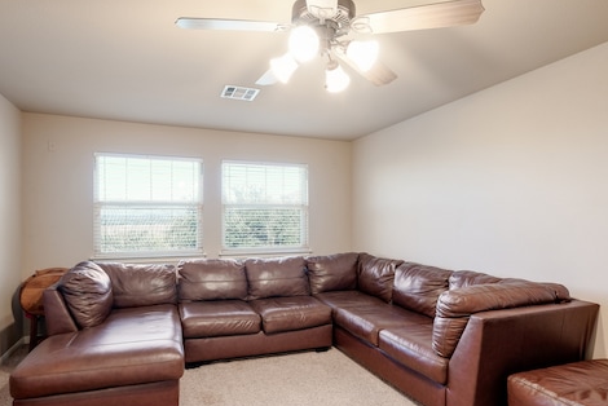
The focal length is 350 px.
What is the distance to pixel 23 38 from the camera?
2.27 metres

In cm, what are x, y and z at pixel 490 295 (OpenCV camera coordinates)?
(119, 60, 229)

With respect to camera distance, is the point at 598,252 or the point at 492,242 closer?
the point at 598,252

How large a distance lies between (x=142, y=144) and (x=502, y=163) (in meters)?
3.90

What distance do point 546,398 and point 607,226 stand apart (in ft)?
4.30

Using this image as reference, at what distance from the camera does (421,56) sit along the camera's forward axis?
2.66 metres

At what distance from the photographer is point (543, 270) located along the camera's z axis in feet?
9.31

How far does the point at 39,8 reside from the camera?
1.97 metres

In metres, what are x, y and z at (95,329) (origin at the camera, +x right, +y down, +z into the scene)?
(-1.64, 0.99, 2.64)

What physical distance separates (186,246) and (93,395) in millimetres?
2493

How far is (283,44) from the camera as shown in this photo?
2.45 meters

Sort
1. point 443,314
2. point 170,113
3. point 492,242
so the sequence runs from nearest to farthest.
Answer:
point 443,314, point 492,242, point 170,113

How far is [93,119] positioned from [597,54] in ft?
15.5

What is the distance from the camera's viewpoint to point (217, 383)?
281 cm

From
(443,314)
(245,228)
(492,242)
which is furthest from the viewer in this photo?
(245,228)

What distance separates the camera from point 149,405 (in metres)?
2.22

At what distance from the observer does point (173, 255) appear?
4391 mm

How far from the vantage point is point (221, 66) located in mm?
2740

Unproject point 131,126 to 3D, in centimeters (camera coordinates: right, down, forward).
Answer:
(-211, -93, 426)

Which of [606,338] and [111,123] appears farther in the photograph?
[111,123]

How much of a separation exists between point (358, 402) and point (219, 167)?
325cm

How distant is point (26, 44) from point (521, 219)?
3925 millimetres

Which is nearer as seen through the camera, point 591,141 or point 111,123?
point 591,141
